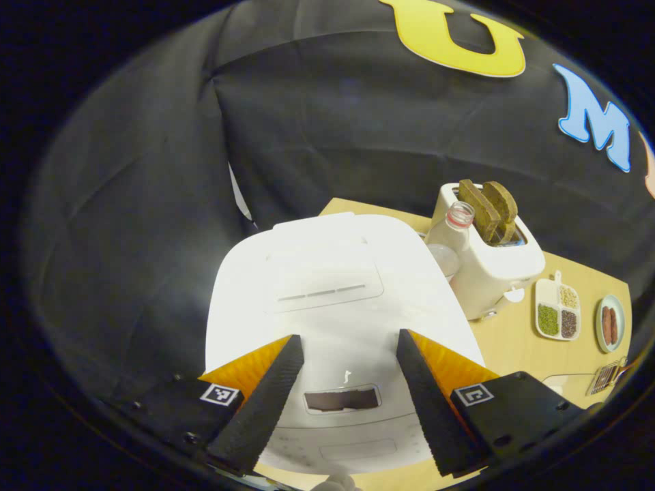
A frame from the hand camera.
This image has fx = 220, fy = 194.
Q: What is the depth value of the shut rice cooker at [329, 300]? Tell me briefly.
A: Close to 18.2 centimeters.
Q: What is the depth value of the surface at [399, 129]? Tell me briefly.
A: Close to 40.8 centimeters.
Q: What is the depth value of the surface at [207, 176]? Tell me briefly.
A: Close to 58.4 centimeters.
Q: What is the depth value of the surface at [369, 390]? Tell me briefly.
A: Close to 12.0 centimeters.
